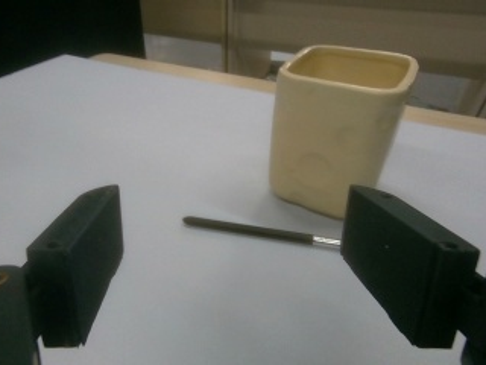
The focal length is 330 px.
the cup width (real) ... 8cm
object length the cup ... 13cm
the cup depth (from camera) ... 20cm
